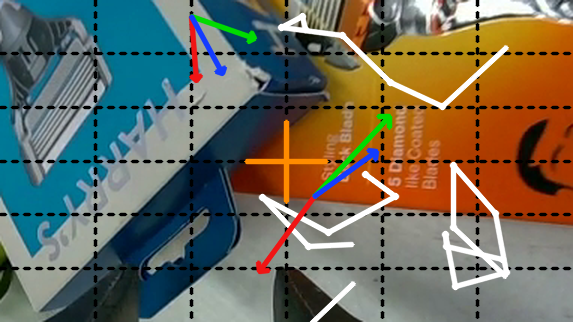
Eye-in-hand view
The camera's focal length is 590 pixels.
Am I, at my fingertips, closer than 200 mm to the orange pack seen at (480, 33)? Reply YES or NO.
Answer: YES.
